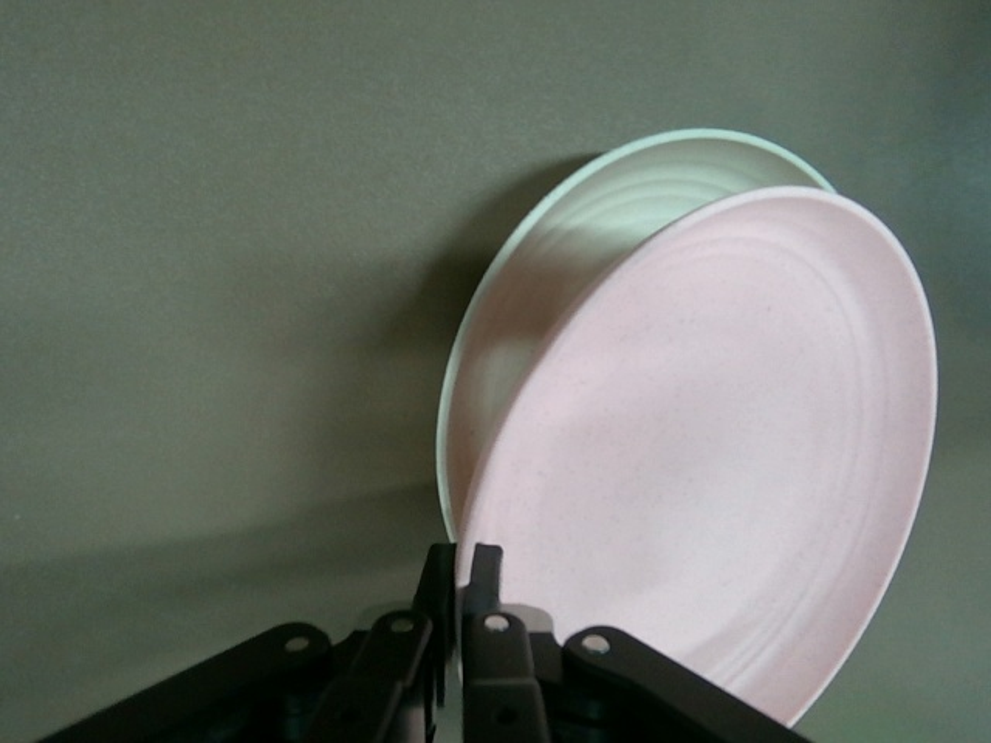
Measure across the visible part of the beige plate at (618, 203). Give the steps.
True size ≈ 14.9 cm
Opposite edges: (437, 425), (752, 136)
Size in the image = √((752 - 437)² + (425 - 136)²) = 427 px
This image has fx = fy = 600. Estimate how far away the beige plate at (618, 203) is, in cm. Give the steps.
Distance from the camera = focal length × true size / size in the image = 600 × 14.9 / 427 = 20.9 cm
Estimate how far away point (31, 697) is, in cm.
16.6
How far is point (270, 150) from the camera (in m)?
0.16
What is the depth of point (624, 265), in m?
0.15
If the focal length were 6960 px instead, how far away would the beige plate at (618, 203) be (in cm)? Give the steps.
Distance from the camera = focal length × true size / size in the image = 6960 × 14.9 / 427 = 242.9 cm
